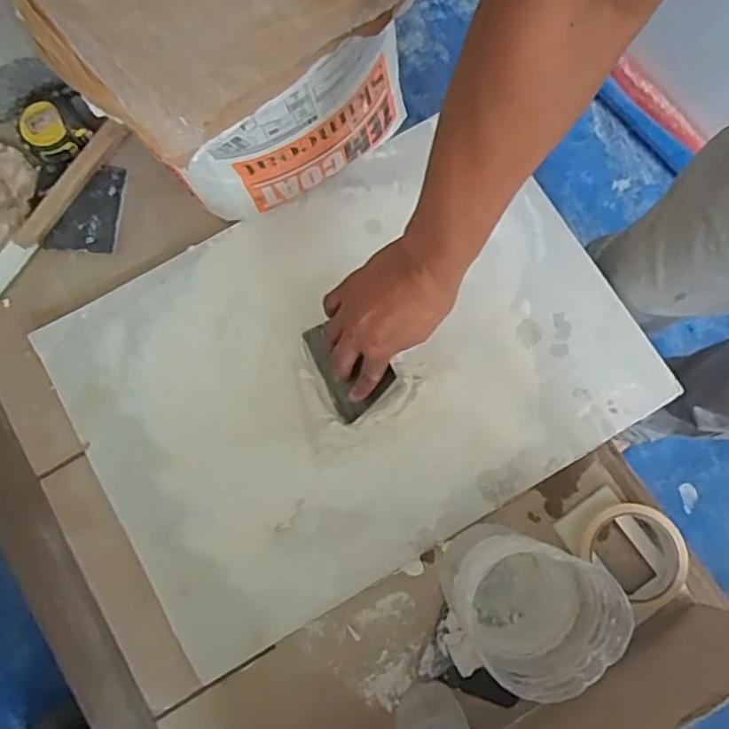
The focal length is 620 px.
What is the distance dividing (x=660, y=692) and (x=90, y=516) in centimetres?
54.2

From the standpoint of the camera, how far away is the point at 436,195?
44.9 centimetres

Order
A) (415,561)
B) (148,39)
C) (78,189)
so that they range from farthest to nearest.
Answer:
(78,189) > (415,561) > (148,39)

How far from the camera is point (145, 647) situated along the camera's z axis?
2.034 feet

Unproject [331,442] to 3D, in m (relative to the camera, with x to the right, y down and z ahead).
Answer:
(-0.034, 0.080, 0.627)

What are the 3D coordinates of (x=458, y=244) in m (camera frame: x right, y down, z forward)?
(0.071, -0.091, 0.464)

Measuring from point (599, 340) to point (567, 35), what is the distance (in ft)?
1.29

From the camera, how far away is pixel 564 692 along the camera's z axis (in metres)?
0.39

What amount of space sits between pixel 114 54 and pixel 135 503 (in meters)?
0.41

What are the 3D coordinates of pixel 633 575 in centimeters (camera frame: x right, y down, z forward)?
(26.7, 20.9, 60.9)

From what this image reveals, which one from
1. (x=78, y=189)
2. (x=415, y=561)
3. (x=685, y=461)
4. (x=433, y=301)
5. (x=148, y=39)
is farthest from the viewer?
(x=685, y=461)

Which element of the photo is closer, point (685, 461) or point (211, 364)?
point (211, 364)

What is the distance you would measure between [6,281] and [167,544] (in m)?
0.35

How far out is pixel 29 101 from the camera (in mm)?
729

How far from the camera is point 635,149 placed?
1.25 m

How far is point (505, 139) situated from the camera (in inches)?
14.49

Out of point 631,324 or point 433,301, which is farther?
point 631,324

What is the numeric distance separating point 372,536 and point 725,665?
0.31 m

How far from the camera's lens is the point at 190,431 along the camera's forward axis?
646mm

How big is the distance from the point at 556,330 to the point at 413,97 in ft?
2.74

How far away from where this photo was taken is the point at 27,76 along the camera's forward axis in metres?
0.70

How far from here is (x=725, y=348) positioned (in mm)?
901
